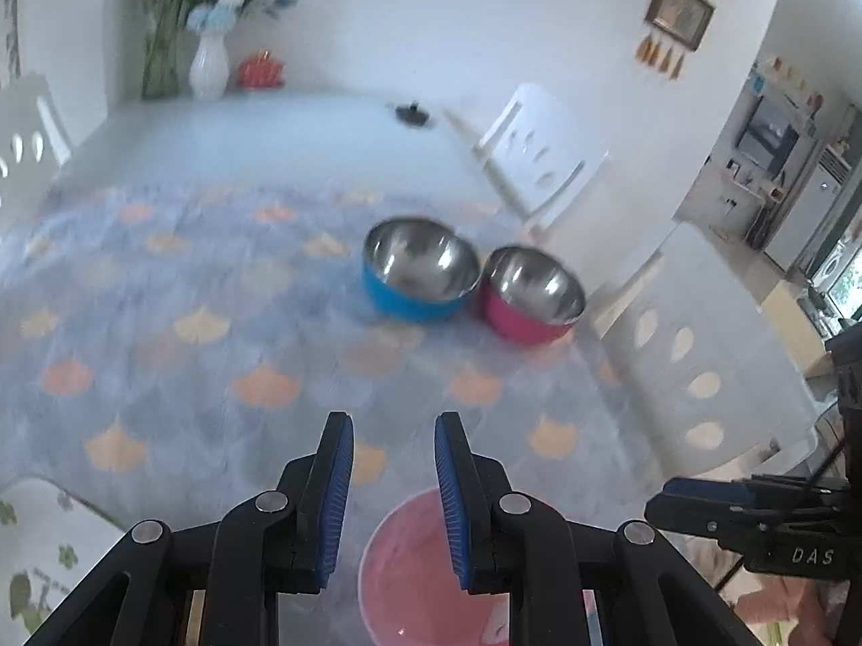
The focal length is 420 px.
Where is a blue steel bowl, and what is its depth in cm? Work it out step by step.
Pixel: (423, 271)
Endpoints: (364, 269), (481, 269)
Span in pixels = 481 - 364 = 117 px
Physical span ~ 11.8 cm
Distance = focal length * physical span / span in pixels = 420 * 11.8 / 117 = 42.4 cm
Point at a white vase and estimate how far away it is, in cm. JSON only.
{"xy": [210, 71], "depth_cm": 71.6}
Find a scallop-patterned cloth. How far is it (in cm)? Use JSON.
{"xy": [150, 350], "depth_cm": 33.2}
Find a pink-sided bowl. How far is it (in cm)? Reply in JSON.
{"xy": [531, 298], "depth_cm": 44.6}
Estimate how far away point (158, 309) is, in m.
0.36
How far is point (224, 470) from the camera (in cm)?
28.0
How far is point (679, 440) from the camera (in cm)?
40.8
